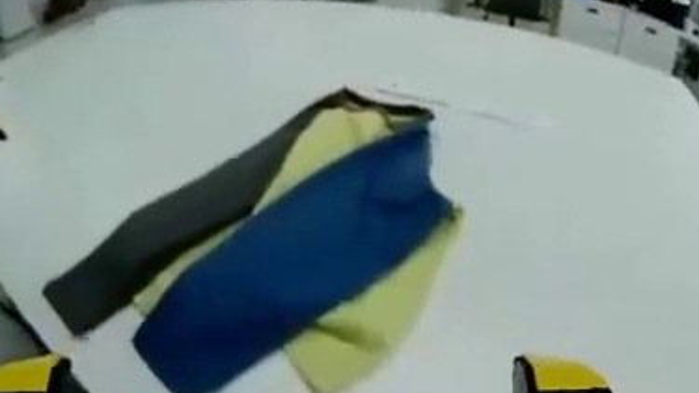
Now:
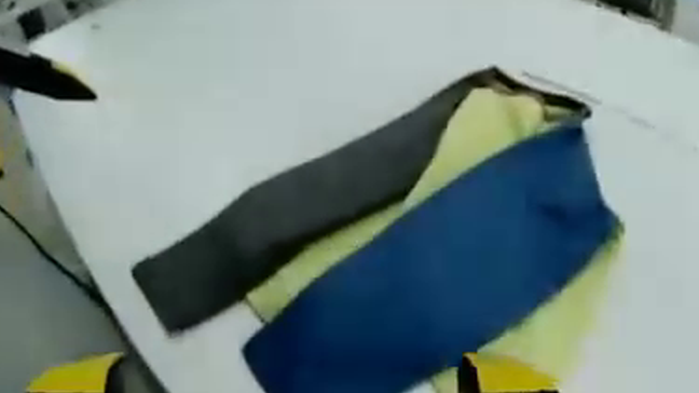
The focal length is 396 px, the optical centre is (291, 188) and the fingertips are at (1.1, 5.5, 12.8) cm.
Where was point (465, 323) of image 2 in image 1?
[305, 302]
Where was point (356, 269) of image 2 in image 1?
[211, 266]
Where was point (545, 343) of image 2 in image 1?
[380, 312]
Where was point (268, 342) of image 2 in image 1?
[150, 332]
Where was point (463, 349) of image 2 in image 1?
[307, 322]
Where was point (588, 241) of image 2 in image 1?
[421, 226]
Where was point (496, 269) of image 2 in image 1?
[331, 256]
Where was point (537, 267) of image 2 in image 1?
[370, 251]
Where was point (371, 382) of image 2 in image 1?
[233, 354]
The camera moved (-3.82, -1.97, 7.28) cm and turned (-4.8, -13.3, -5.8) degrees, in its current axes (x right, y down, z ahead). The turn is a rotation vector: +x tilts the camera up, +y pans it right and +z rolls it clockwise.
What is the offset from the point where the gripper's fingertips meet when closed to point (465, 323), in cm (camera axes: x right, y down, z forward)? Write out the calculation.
In image 1: (305, 302)
Lens distortion: too large to triangulate
Estimated depth: about 22.0 cm
Right of the camera: about 10.8 cm
Down from the camera: about 8.4 cm
From the fingertips = (right, down, depth) - fingertips = (10.8, 8.4, 22.0) - (1.1, 5.5, 12.8) = (9.7, 2.9, 9.2) cm
Would the fingertips close on that exact spot? no
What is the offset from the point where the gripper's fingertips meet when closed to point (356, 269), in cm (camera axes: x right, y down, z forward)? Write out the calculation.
In image 1: (211, 266)
Lens distortion: too large to triangulate
Estimated depth: about 24.9 cm
Right of the camera: about 4.2 cm
Down from the camera: about 5.2 cm
From the fingertips = (right, down, depth) - fingertips = (4.2, 5.2, 24.9) - (1.1, 5.5, 12.8) = (3.1, -0.3, 12.1) cm
Would the fingertips close on that exact spot? no
